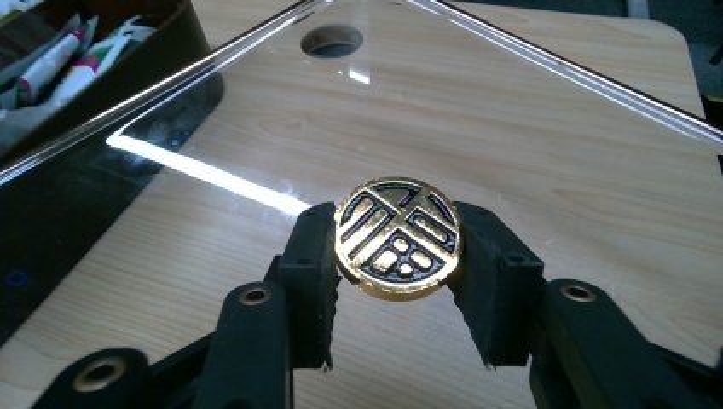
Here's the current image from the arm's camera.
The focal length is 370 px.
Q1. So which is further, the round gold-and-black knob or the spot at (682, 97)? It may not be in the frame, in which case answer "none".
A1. The more distant is the spot at (682, 97).

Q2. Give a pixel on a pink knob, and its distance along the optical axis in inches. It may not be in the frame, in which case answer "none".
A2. none

